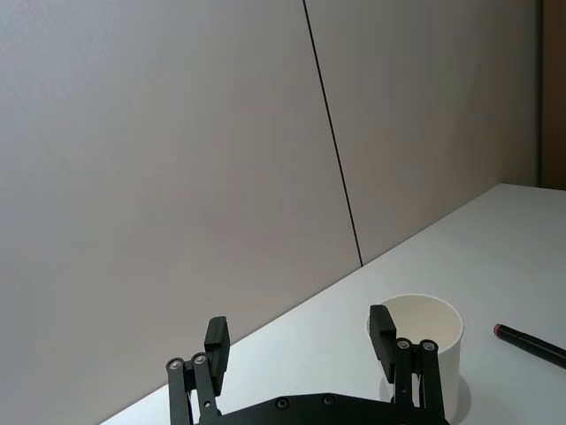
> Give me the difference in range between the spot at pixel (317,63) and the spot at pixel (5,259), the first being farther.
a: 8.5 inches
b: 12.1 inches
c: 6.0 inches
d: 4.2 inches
c: 6.0 inches
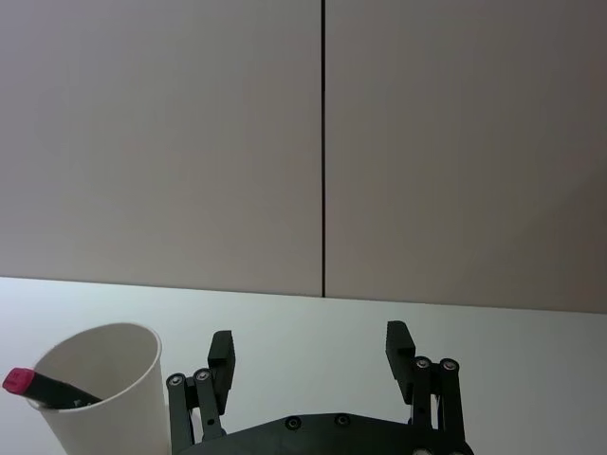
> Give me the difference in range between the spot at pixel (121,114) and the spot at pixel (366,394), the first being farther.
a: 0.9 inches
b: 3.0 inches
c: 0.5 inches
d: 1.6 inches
b: 3.0 inches
